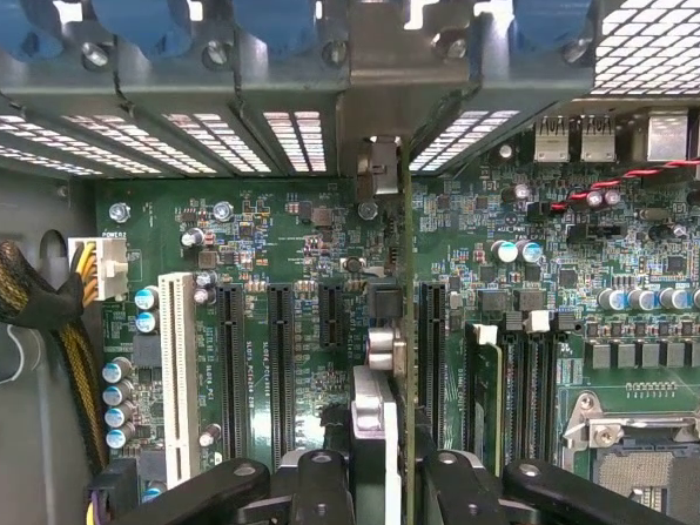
Measured in 3D, the distance from the surface at (262, 161) to the surface at (686, 248) is 17.7 cm.
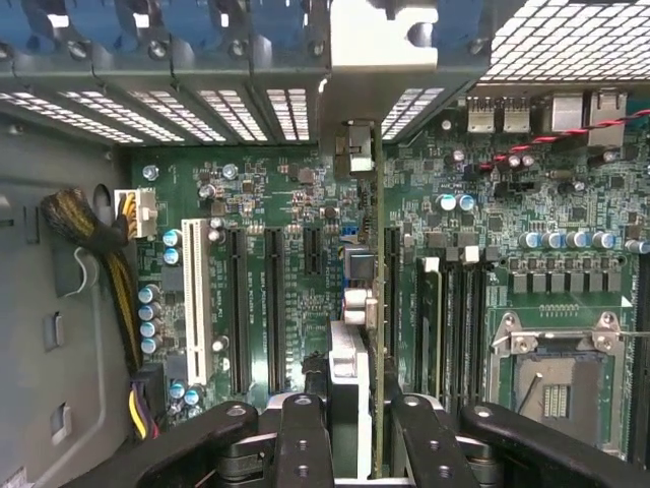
Measured in 3D, the distance from the gpu at (376, 306) to the surface at (497, 176) is 13.0 cm.
